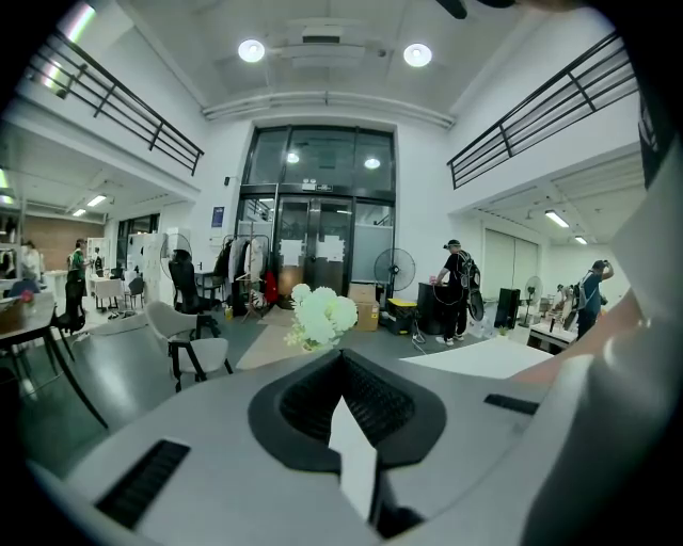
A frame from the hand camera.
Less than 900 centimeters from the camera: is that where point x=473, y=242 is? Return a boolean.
true
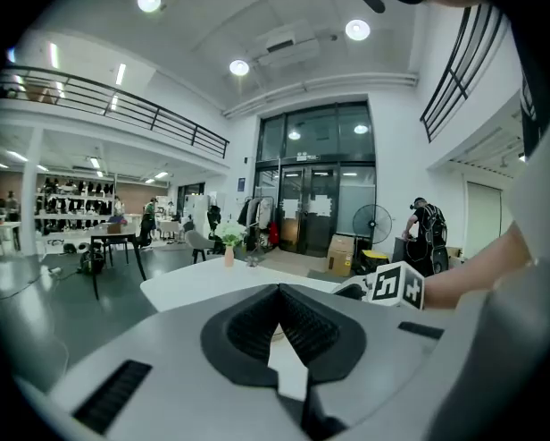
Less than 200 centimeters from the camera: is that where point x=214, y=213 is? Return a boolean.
false
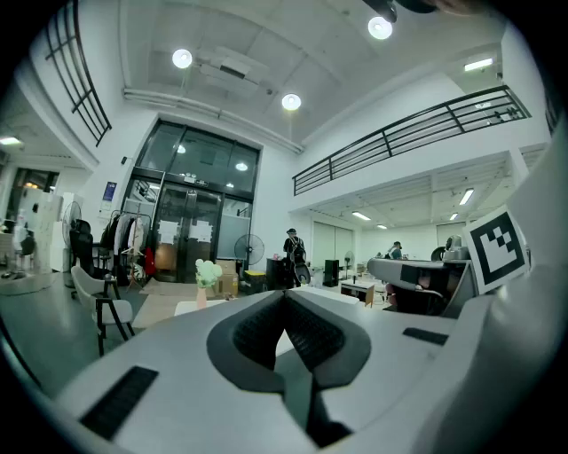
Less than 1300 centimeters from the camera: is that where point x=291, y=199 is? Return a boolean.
true
